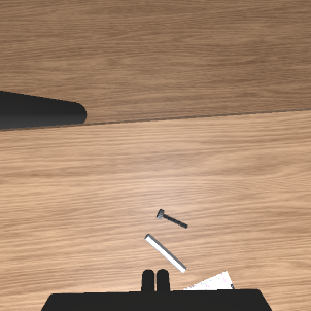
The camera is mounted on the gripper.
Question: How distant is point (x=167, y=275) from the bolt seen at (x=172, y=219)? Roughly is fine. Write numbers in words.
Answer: sixteen centimetres

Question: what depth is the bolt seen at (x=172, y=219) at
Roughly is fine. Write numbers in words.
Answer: thirty-one centimetres

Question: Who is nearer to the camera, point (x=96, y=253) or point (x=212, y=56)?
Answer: point (x=96, y=253)

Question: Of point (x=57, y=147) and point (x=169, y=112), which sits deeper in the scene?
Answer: point (x=169, y=112)

